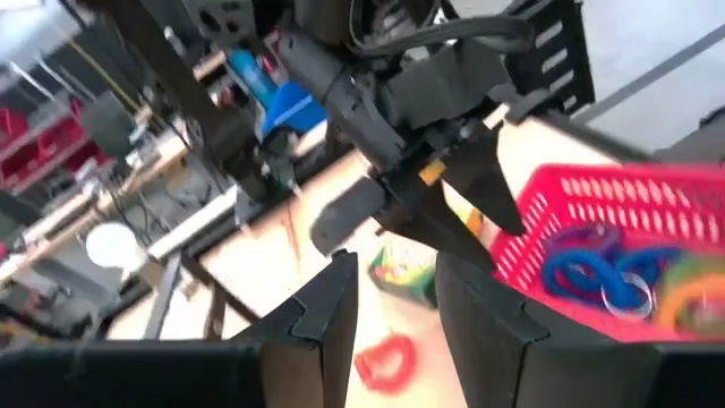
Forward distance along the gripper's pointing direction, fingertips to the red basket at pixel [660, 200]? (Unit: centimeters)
12
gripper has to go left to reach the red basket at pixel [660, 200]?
no
